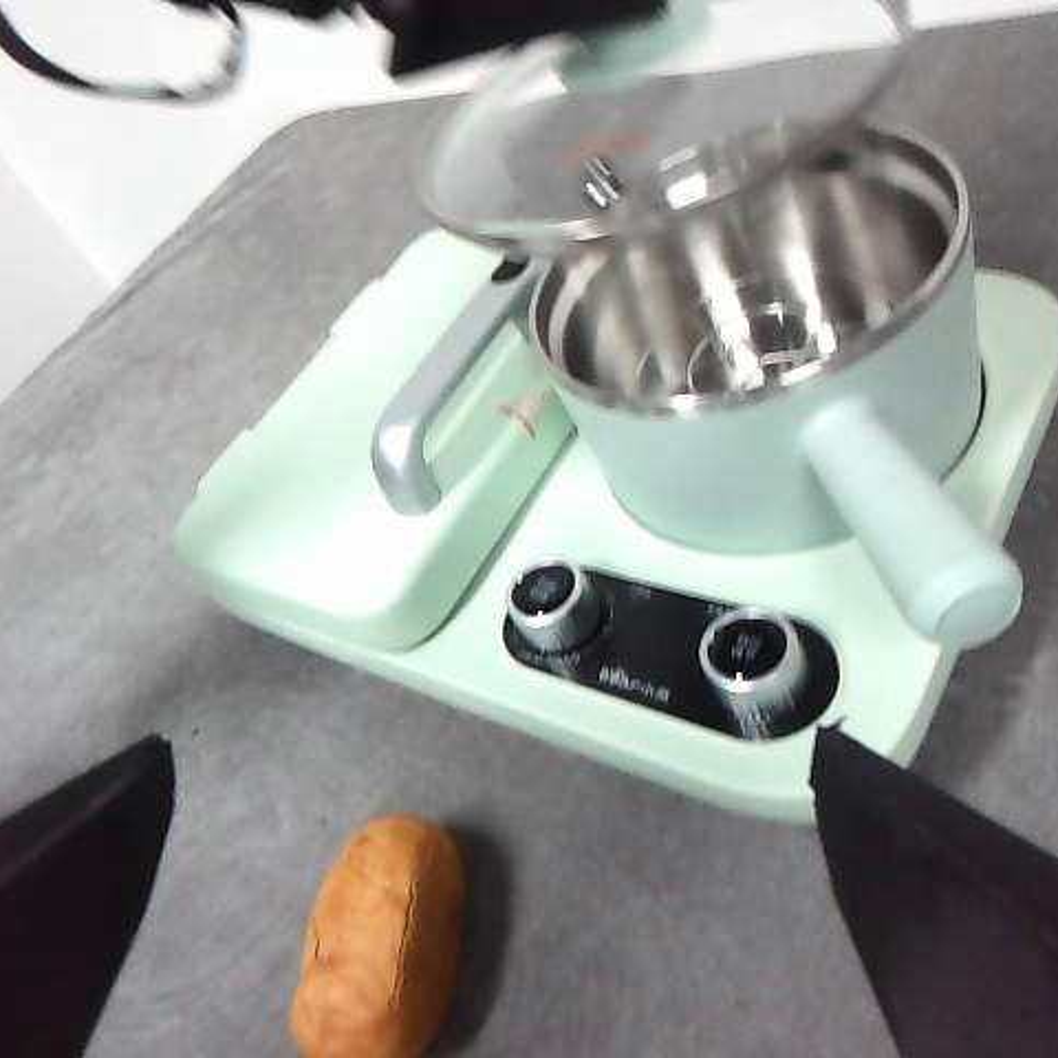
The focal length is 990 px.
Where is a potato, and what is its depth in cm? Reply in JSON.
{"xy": [373, 992], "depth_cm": 34.0}
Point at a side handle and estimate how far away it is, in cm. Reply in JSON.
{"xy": [397, 441], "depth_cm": 40.8}
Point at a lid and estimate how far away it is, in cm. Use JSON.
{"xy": [613, 131], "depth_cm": 34.3}
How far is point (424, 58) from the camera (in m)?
0.322
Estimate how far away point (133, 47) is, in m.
1.130
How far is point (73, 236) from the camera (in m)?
1.562
